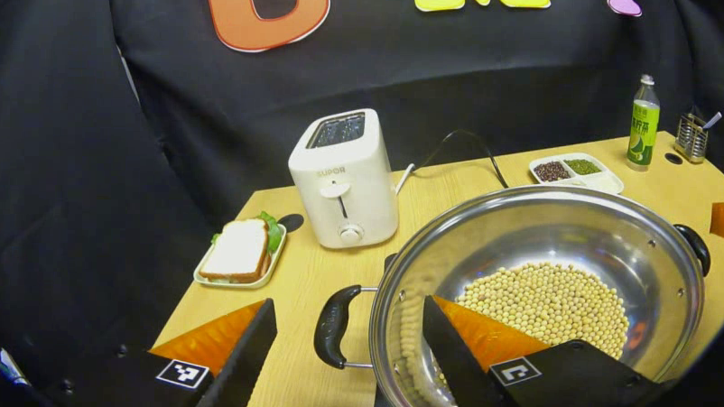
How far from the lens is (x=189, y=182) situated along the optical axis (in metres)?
0.630

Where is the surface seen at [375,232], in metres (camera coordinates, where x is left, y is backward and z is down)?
(-0.018, -0.378, 0.043)

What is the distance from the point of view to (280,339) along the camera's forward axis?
277mm

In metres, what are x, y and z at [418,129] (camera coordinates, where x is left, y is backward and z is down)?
(-0.121, -0.586, -0.177)

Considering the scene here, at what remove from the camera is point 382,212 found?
1.200ft

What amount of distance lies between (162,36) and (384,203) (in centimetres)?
64.1

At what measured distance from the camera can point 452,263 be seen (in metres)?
0.238

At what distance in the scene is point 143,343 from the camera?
450 millimetres

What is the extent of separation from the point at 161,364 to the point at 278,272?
317 millimetres

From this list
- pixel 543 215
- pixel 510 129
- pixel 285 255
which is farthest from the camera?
pixel 510 129

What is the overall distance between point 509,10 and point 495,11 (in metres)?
0.037

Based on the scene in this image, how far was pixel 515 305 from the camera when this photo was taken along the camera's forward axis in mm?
213

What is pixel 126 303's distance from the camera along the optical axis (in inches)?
17.39

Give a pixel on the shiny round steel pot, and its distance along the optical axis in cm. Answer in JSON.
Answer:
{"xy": [546, 251], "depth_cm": 23.7}

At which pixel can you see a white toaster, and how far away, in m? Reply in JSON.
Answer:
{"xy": [345, 176], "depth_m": 0.322}

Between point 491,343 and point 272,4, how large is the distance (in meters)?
0.653

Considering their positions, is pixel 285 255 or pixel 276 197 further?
pixel 276 197

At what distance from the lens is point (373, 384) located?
8.55 inches

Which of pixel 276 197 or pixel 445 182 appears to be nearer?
pixel 445 182

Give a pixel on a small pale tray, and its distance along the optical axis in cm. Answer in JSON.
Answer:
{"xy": [264, 279], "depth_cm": 34.6}
